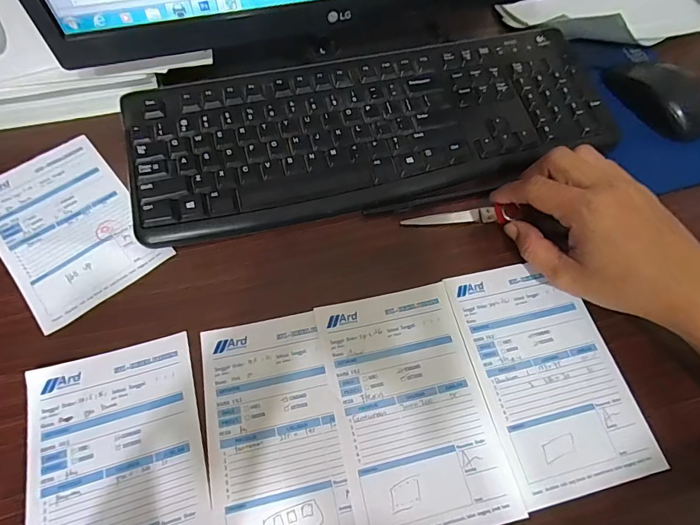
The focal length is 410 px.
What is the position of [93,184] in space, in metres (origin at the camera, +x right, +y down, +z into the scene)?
(-0.224, -0.068, 0.357)

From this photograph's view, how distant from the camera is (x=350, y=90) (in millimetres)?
376

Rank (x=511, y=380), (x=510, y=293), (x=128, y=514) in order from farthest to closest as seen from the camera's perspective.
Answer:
(x=510, y=293) > (x=511, y=380) > (x=128, y=514)

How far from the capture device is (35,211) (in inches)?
13.48

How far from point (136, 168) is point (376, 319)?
0.749ft

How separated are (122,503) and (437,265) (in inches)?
10.70

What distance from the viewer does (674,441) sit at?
0.322 m

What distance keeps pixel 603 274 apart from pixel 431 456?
16.8 cm

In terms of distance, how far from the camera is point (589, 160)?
0.958 feet

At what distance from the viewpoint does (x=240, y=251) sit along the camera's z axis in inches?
12.83

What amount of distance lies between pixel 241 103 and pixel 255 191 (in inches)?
3.52

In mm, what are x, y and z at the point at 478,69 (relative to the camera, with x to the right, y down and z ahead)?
(124, -187, 395)

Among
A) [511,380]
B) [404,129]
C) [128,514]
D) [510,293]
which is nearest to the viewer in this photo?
[128,514]

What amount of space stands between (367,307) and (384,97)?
197mm

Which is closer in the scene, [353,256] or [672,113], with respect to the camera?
[353,256]

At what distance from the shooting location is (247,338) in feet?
0.987

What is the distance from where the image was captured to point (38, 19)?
0.923 ft

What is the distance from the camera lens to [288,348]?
11.77 inches

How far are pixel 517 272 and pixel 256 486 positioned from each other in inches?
9.82

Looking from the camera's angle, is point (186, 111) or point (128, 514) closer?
point (128, 514)

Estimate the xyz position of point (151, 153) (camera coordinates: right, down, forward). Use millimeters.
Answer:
(-165, -91, 340)

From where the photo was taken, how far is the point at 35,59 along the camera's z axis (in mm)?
337

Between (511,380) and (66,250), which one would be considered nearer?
(511,380)
